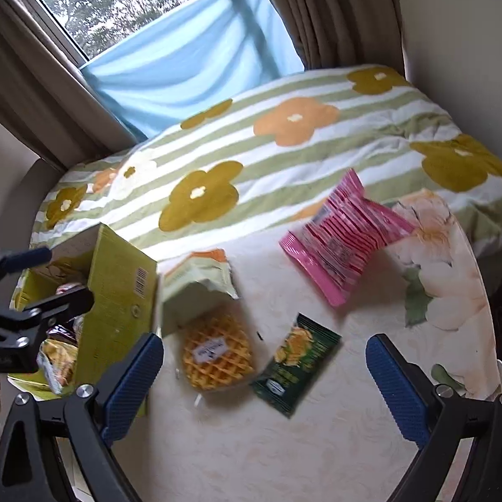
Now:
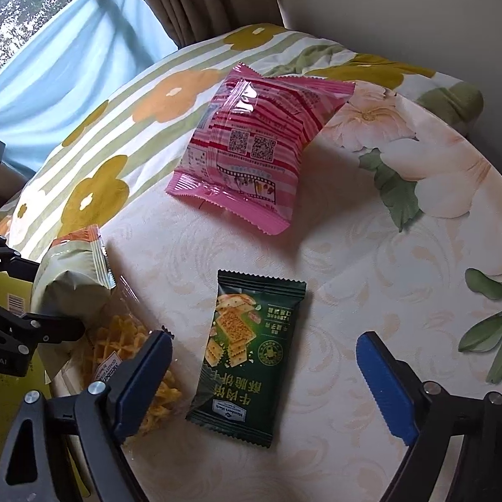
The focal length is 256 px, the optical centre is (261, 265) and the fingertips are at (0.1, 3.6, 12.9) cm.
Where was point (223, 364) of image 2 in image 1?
[283, 363]
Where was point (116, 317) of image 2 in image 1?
[228, 315]
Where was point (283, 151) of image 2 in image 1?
[357, 260]
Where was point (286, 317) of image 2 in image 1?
[324, 351]
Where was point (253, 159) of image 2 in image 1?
[338, 260]
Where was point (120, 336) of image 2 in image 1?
[228, 328]
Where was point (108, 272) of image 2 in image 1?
[233, 287]
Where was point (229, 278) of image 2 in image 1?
[303, 319]
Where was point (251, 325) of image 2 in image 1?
[305, 348]
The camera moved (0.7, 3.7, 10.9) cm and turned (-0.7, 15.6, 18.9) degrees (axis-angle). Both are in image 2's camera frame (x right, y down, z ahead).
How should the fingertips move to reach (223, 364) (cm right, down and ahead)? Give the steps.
Match in image 1: (283, 363)
Lens distortion: too large to triangulate
Depth by eye ≈ 12.6 cm
Right of the camera ≈ -2.0 cm
Down from the camera ≈ 5.2 cm
From the fingertips = (right, down, depth) − fingertips = (-2.0, 5.2, 12.6) − (0.1, 3.6, 12.9) = (-2.1, 1.6, -0.3) cm
Between the fingers? maybe
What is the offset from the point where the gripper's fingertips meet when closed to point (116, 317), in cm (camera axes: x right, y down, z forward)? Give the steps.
Match in image 1: (228, 315)
Lens distortion: too large to triangulate
Depth by eye ≈ 14.2 cm
Right of the camera ≈ -9.2 cm
Down from the camera ≈ 3.3 cm
From the fingertips = (right, down, depth) − fingertips = (-9.2, 3.3, 14.2) − (0.1, 3.6, 12.9) = (-9.3, -0.3, 1.3) cm
Between the fingers? no
